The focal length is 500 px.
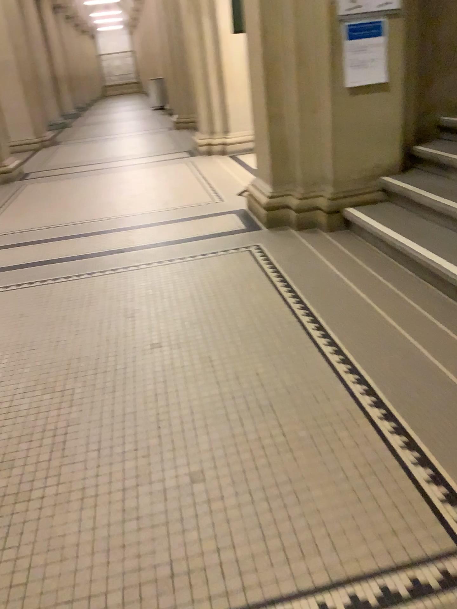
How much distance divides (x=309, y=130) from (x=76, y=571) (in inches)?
127

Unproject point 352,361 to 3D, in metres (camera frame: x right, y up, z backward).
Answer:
(0.54, -0.27, -2.16)

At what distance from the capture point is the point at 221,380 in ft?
7.05

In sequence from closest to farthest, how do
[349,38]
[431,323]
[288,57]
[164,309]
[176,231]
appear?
[431,323] < [164,309] < [349,38] < [288,57] < [176,231]

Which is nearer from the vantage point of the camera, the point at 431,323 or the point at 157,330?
the point at 431,323

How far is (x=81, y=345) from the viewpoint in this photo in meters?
2.57

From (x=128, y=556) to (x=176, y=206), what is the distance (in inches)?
154

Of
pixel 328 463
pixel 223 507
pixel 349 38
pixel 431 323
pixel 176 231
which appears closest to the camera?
pixel 223 507

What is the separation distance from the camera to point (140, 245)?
4027 mm

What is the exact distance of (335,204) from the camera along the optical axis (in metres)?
3.78

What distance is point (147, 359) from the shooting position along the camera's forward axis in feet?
7.81

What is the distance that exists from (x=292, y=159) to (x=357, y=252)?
0.97 m

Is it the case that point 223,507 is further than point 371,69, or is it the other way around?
point 371,69

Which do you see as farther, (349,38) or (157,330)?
(349,38)

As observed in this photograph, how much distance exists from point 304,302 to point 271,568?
162cm

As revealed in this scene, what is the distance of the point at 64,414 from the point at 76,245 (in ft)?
7.97

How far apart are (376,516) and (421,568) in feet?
0.62

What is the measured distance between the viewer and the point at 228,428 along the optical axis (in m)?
1.86

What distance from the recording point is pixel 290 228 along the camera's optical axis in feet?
12.8

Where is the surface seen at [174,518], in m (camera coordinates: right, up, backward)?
(-0.16, -0.66, -1.50)

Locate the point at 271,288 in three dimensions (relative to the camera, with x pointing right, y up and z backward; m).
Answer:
(0.26, 0.06, -2.97)

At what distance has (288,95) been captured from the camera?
12.1ft

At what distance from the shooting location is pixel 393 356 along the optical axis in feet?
7.11
